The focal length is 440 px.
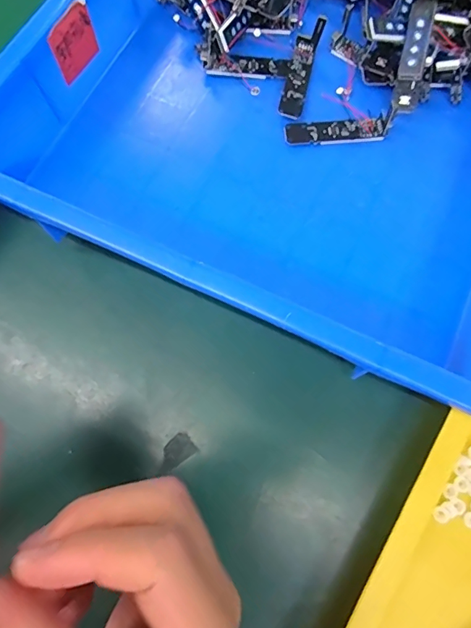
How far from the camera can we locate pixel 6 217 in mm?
333

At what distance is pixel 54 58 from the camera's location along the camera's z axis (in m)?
0.304

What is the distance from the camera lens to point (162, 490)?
161 mm

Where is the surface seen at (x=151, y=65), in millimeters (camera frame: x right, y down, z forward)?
(-73, -214, 368)

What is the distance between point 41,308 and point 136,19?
0.864 ft

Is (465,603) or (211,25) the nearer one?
(465,603)

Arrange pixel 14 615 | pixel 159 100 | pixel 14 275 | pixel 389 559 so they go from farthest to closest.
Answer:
pixel 159 100 > pixel 14 275 > pixel 389 559 > pixel 14 615

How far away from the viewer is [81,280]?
320 millimetres

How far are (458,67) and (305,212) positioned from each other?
162 mm

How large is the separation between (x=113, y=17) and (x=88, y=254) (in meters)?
0.202

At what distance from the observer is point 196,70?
0.365 m

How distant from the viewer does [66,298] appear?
318 mm

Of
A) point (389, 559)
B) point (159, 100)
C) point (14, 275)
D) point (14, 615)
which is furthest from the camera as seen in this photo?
point (159, 100)

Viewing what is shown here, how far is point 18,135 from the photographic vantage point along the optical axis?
11.97 inches

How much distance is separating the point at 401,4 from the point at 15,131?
31.6 centimetres

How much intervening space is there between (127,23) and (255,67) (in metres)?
0.119

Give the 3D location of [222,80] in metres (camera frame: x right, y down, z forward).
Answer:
(-0.011, -0.196, 0.356)

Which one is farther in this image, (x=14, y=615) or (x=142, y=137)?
(x=142, y=137)

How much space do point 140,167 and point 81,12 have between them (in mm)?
115

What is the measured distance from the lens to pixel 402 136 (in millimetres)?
336

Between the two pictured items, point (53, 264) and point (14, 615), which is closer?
point (14, 615)

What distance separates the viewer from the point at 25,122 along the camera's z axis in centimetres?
30.5

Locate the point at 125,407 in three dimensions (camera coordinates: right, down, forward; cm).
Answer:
(-7.5, 6.2, 30.4)
